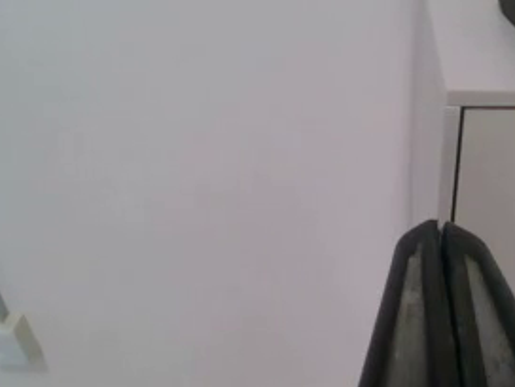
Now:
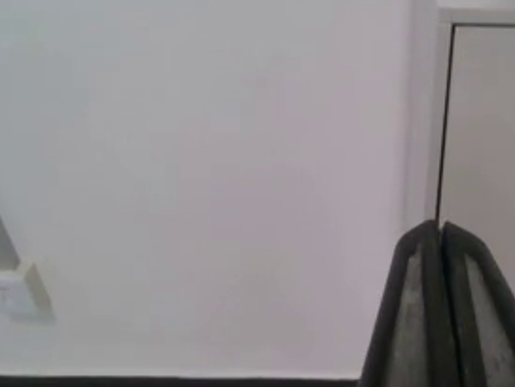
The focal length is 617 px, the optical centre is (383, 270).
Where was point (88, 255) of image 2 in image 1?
[79, 306]
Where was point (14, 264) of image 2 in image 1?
[2, 316]
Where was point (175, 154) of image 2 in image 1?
[167, 206]
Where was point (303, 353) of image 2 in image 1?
out of view
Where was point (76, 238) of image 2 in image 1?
[66, 289]
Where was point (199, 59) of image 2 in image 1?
[191, 110]
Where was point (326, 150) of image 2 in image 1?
[326, 200]
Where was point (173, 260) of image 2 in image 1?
[167, 311]
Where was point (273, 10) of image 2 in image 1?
[268, 59]
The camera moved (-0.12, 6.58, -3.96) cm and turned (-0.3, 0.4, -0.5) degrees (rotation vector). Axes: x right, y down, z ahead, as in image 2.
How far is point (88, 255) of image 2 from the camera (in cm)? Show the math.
In image 1: (79, 306)
Lens distortion: small
Corrected for the turn = (79, 306) rotated by (0.3, -0.4, 0.5) degrees = (73, 300)
Parallax in y = 300 - 255 = 45 px
Pixels from centre = 300 - 270 = 30 px
Depth = (focal length * move down - pixels from centre * move ahead) / parallax = (617 * 6.58 - 30 * (-3.96)) / 45 = (4059.86 - (-118.8)) / 45 = 4178.66 / 45 = 92.9 cm
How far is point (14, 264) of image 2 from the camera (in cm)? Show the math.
In image 1: (2, 316)
Lens distortion: small
Corrected for the turn = (2, 316) rotated by (0.3, -0.4, 0.5) degrees = (-4, 310)
Parallax in y = 310 - 264 = 46 px
Pixels from centre = 310 - 270 = 40 px
Depth = (focal length * move down - pixels from centre * move ahead) / parallax = (617 * 6.58 - 40 * (-3.96)) / 46 = (4059.86 - (-158.4)) / 46 = 4218.26 / 46 = 91.7 cm
